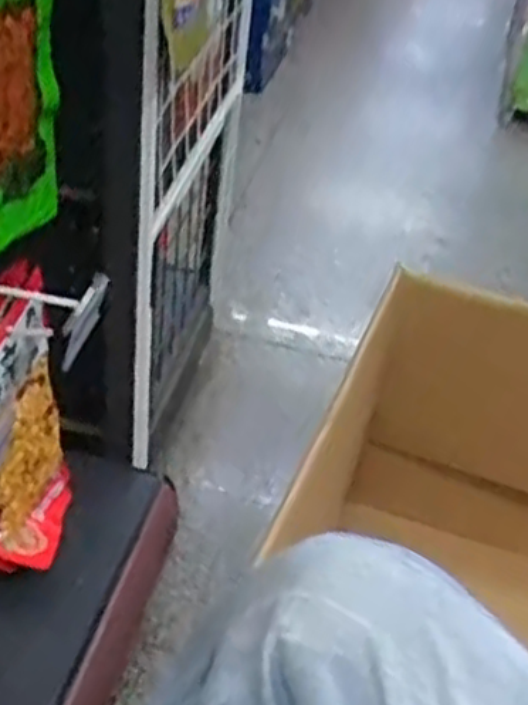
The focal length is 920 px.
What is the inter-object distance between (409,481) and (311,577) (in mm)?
712

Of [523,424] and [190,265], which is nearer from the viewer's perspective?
[523,424]

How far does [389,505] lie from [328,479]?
0.082 metres

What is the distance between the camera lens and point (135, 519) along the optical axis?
40.04 inches

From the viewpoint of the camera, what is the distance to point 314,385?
135.8cm

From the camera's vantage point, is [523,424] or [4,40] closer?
[4,40]

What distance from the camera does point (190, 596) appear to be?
3.407 ft

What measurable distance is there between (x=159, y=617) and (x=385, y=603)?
2.184 ft

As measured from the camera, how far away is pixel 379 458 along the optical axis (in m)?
1.109

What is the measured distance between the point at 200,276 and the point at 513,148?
115.5 centimetres

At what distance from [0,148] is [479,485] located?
644 mm

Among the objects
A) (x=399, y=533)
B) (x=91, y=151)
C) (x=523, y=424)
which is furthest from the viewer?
(x=399, y=533)

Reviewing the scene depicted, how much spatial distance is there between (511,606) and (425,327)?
397 millimetres

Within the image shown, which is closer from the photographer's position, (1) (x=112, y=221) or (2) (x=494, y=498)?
(1) (x=112, y=221)

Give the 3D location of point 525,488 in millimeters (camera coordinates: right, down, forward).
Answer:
(295, 154, 1047)

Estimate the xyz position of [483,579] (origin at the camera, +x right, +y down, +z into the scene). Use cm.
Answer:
(27.3, 28.1, 113.0)

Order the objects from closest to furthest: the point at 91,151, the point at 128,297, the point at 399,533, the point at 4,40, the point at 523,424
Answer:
the point at 4,40
the point at 91,151
the point at 128,297
the point at 523,424
the point at 399,533

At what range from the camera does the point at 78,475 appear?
1.011 meters

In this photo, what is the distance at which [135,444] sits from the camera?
100.9cm

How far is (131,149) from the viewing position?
809 millimetres

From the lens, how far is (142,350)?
938 millimetres

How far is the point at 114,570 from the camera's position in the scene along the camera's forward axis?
3.313 feet

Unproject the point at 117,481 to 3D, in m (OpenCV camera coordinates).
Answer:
(-0.165, 0.144, 1.017)
